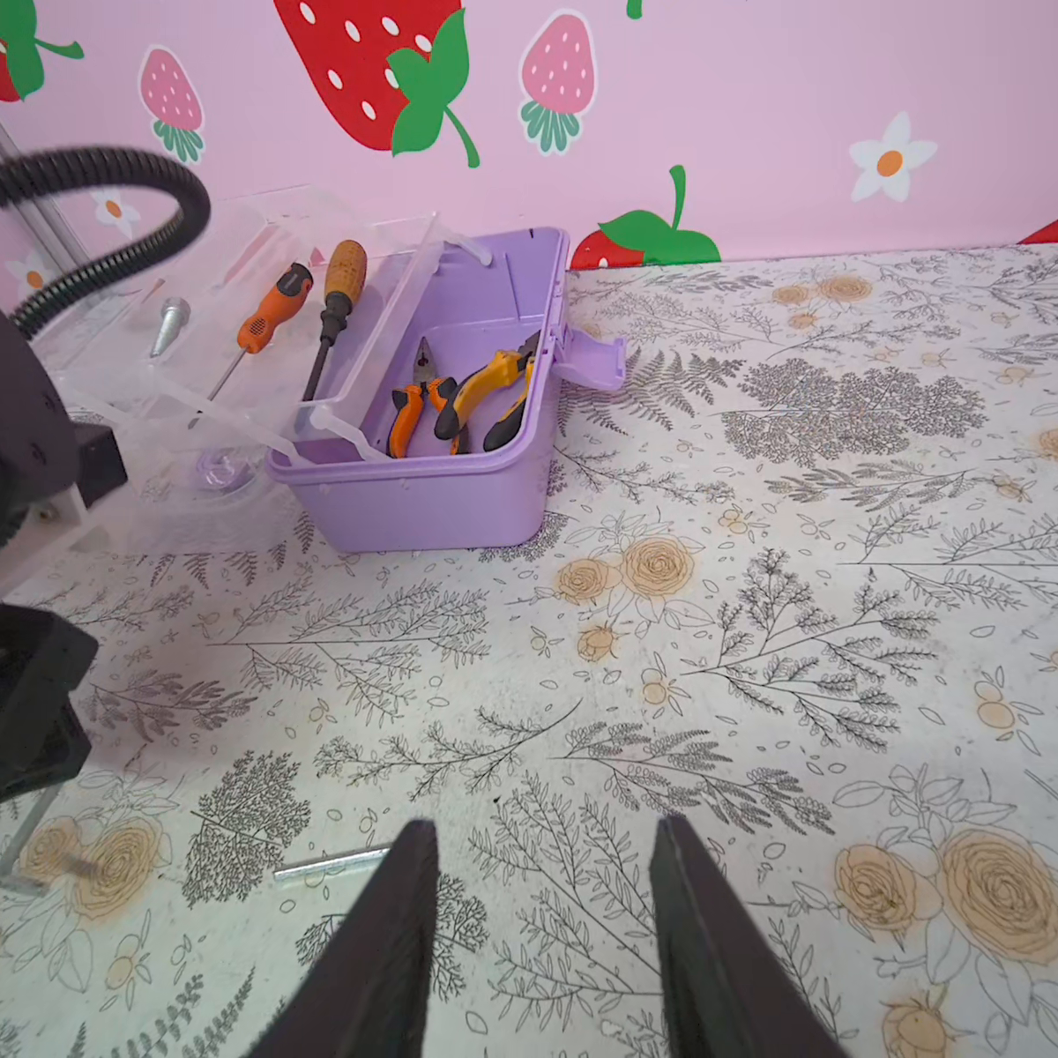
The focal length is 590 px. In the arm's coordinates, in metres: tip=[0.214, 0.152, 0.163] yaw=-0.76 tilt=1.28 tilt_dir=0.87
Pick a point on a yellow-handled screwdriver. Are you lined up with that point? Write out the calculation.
Yellow-handled screwdriver: pixel (343, 274)
Where the gripper would land if lowered vertically: (621, 1024)
Gap right in the picture: about -0.150 m
Gap up in the picture: about 0.378 m
Picture right, in the arm's axes = (cos(yaw), sin(yaw)) = (cos(-0.76), sin(-0.76)) = (0.725, -0.689)
Picture up, in the arm's axes = (-sin(yaw), cos(yaw)) = (0.689, 0.725)
Move = gap right * picture right + gap up * picture up = -0.150 * (0.725, -0.689) + 0.378 * (0.689, 0.725) = (0.152, 0.377) m
New position = tip + move = (0.214, 0.152) + (0.152, 0.377) = (0.366, 0.529) m
Length of the move = sqrt(0.152^2 + 0.377^2) = 0.406 m
Lined up (within 0.02 m)? 0.406 >= 0.02, so no
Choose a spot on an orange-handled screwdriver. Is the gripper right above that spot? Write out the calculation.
Orange-handled screwdriver: pixel (271, 310)
Where the gripper would land if lowered vertically: (621, 1024)
Gap right in the picture: about -0.204 m
Gap up in the picture: about 0.365 m
Picture right, in the arm's axes = (cos(yaw), sin(yaw)) = (cos(-0.76), sin(-0.76)) = (0.725, -0.689)
Picture up, in the arm's axes = (-sin(yaw), cos(yaw)) = (0.689, 0.725)
Move = gap right * picture right + gap up * picture up = -0.204 * (0.725, -0.689) + 0.365 * (0.689, 0.725) = (0.104, 0.405) m
New position = tip + move = (0.214, 0.152) + (0.104, 0.405) = (0.318, 0.557) m
Length of the move = sqrt(0.104^2 + 0.405^2) = 0.418 m
Lined up (within 0.02 m)? 0.418 >= 0.02, so no
